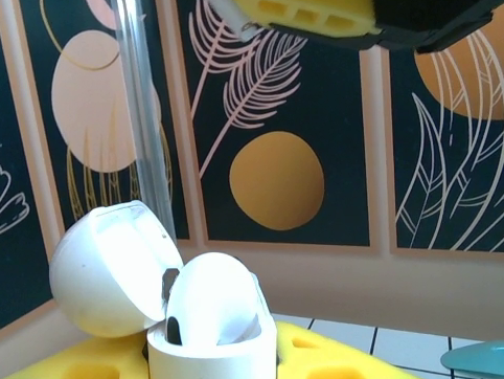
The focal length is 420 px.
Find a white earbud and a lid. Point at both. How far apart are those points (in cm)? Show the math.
White earbud: at (214, 298), depth ≈ 6.5 cm
Lid: at (112, 260), depth ≈ 6.4 cm
Difference across the image ≈ 1.7 cm
Depth difference = 6.5 - 6.4 = 0.1 cm
Total distance = √(difference across the image² + depth difference²) = √(1.7² + 0.1²) = 1.7 cm
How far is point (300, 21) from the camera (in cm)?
14.5
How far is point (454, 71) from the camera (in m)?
0.579
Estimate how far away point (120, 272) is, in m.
0.064
